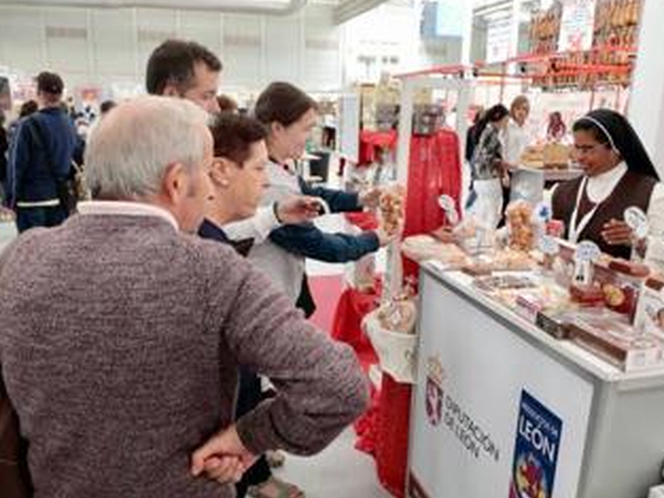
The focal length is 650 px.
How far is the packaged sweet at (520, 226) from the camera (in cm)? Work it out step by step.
Opposite edges: (522, 201), (519, 251)
True span ≈ 19.5 cm
Apparent span = √((522 − 519)² + (251 − 201)²) = 50 px
Distance = focal length × true span / apparent span = 650 × 19.5 / 50 = 253.5 cm
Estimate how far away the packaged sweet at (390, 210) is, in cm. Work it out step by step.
Opposite edges: (394, 183), (390, 237)
True span ≈ 21.7 cm
Apparent span = √((394 − 390)² + (237 − 183)²) = 54 px
Distance = focal length × true span / apparent span = 650 × 21.7 / 54 = 261.2 cm
